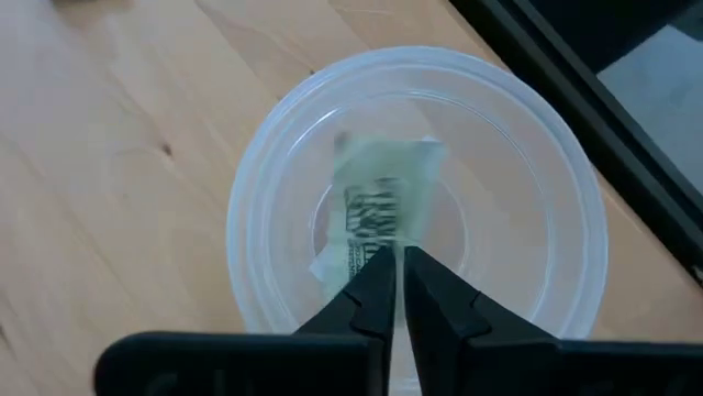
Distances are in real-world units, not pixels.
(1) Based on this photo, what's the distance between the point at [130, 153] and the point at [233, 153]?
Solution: 4.2 cm
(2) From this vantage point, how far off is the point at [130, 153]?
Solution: 14.8 cm
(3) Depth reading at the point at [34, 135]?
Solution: 14.5 cm
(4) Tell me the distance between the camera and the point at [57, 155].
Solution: 14.5 cm
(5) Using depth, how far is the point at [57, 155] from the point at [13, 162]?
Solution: 1.6 cm
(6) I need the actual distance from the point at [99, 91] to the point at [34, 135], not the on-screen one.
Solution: 3.1 cm
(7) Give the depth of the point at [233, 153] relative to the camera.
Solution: 15.1 cm
